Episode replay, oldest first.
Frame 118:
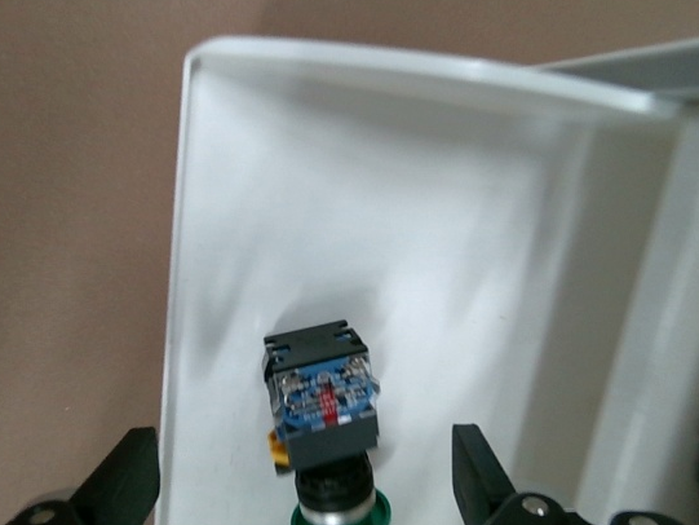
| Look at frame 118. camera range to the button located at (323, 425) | 6.8 inches |
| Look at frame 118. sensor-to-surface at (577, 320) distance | 8.5 inches |
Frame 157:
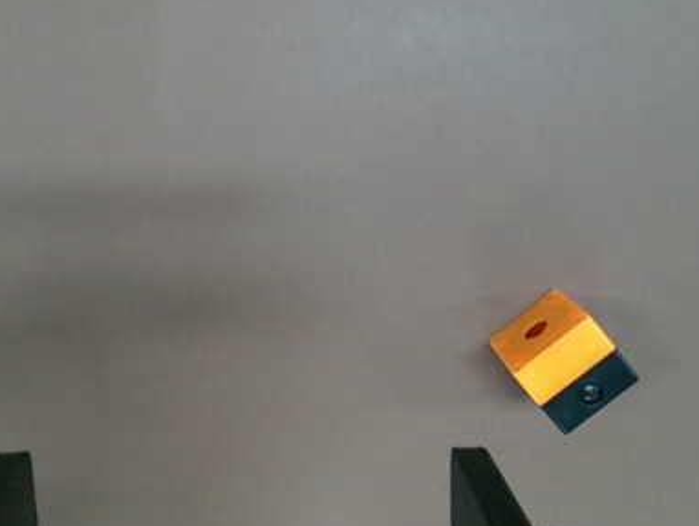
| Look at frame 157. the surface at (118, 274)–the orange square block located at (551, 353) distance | 13.8 inches |
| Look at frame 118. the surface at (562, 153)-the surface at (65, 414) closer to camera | the surface at (562, 153) |
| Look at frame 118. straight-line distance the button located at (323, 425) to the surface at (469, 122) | 4.9 inches |
